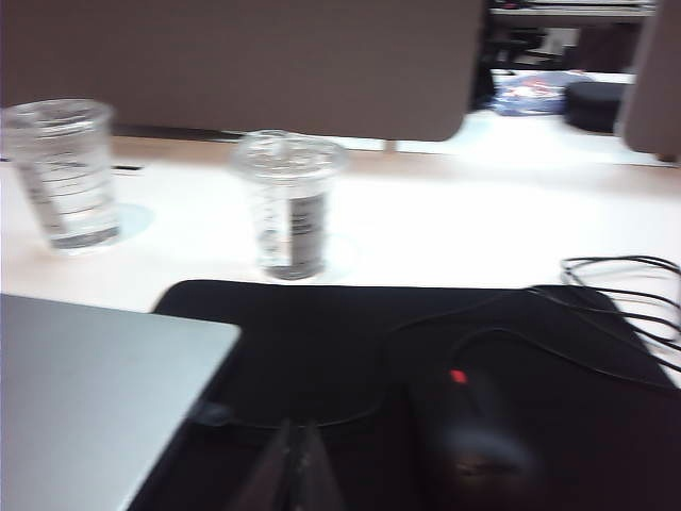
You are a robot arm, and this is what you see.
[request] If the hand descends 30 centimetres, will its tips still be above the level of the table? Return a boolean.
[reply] false
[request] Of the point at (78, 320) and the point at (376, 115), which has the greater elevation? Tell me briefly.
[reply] Of the point at (78, 320) and the point at (376, 115), the point at (376, 115) is higher.
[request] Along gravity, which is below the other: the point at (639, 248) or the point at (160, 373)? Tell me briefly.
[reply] The one that's lower is the point at (639, 248).
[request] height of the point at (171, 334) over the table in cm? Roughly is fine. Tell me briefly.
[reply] Measured up from the table, the point at (171, 334) is at 2 centimetres.
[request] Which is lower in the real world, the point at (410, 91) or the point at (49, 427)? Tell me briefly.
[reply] The one that's lower is the point at (49, 427).
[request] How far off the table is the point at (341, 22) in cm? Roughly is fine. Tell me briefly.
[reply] Relative to the table, the height of the point at (341, 22) is 17 centimetres.
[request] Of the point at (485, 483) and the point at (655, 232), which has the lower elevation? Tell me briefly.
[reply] Of the point at (485, 483) and the point at (655, 232), the point at (655, 232) is lower.
